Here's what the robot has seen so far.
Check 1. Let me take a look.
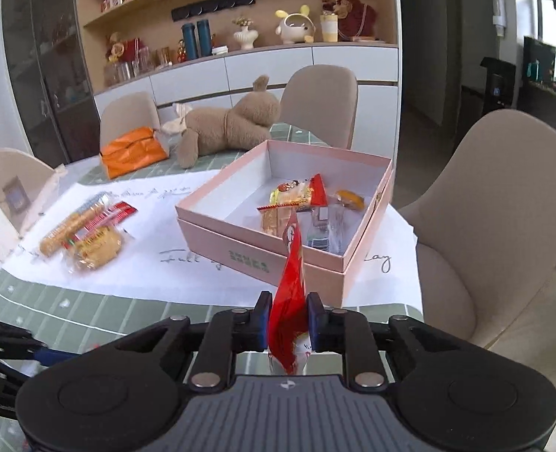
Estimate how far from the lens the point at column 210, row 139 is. roughly 527 mm
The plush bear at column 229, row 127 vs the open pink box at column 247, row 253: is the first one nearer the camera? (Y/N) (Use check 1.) N
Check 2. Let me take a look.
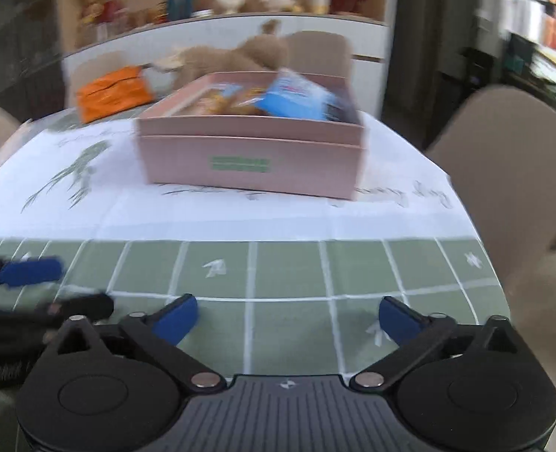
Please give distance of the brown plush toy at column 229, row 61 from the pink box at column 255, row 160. roughly 325 mm
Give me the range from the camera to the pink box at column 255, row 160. roughly 216 mm
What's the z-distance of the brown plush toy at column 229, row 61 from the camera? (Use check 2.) roughly 425 mm
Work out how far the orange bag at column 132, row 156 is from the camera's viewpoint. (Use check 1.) roughly 555 mm
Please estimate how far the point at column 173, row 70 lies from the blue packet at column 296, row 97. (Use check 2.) roughly 316 mm
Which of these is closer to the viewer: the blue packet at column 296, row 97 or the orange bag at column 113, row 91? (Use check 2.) the blue packet
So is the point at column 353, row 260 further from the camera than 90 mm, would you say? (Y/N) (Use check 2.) Y
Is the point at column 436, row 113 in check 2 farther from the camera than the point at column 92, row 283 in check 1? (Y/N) Y
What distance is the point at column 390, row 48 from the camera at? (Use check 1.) roughly 1019 mm
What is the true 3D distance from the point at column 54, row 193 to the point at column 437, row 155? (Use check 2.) roughly 796 mm
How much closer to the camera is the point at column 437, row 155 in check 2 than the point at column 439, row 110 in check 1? 1804 mm
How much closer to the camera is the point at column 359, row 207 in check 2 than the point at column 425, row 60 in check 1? 2130 mm
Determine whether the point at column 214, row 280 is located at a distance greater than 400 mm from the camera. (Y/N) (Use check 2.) N
